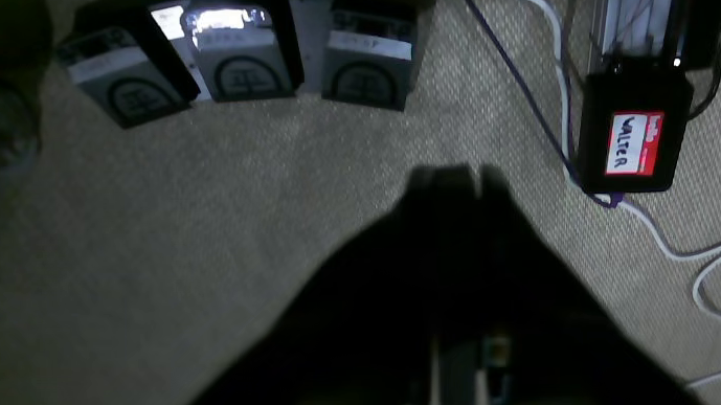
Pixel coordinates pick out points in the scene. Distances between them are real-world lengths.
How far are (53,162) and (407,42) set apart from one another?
17.88 inches

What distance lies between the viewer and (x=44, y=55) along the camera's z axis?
0.656 m

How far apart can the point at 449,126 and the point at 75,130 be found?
0.423m

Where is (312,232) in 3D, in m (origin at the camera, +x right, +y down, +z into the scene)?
(-0.057, 0.039, 0.749)

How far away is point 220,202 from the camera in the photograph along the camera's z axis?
2.419 feet

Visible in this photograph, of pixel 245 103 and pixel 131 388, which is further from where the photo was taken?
pixel 131 388

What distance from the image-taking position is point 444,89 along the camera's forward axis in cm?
60.8

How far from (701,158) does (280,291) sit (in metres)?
0.571

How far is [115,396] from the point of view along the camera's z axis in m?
0.998

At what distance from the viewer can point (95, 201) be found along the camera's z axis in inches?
29.88

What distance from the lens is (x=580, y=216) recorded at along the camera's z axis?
2.252ft

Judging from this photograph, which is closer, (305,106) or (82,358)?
(305,106)

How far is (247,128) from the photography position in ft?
2.193

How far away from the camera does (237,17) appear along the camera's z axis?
0.562 metres

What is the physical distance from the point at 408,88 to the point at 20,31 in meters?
0.402

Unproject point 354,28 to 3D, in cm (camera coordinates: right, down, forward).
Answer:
(-0.3, -16.4, 54.7)

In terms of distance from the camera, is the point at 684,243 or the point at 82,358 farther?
the point at 82,358

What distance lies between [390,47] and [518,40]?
131 millimetres

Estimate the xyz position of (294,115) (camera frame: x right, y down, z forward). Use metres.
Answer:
(-0.069, -0.096, 0.650)

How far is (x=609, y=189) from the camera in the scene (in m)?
0.581

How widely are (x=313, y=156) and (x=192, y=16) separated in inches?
7.60
